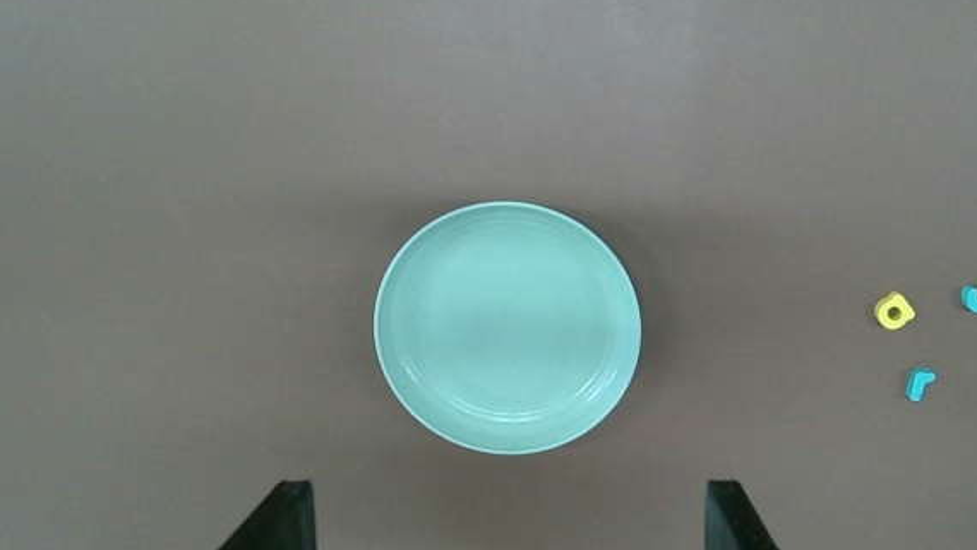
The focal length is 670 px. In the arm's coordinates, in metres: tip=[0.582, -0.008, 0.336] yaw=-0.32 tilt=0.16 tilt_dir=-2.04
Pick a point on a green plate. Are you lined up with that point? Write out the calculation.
Green plate: pixel (508, 329)
Spot straight below the gripper: (550, 219)
Offset right in the picture ≈ -0.035 m
Offset up in the picture ≈ -0.089 m
Picture right, in the arm's axes = (cos(yaw), sin(yaw)) = (cos(-0.32), sin(-0.32)) = (0.949, -0.315)
Picture up, in the arm's axes = (-sin(yaw), cos(yaw)) = (0.315, 0.949)
Move = offset right * picture right + offset up * picture up = -0.035 * (0.949, -0.315) + (-0.089) * (0.315, 0.949) = (-0.061, -0.073) m
New position = tip + move = (0.582, -0.008) + (-0.061, -0.073) = (0.521, -0.081) m
Distance to move = sqrt((-0.061)^2 + (-0.073)^2) = 0.095 m
Lined up (within 0.02 m)? 0.095 >= 0.02, so no
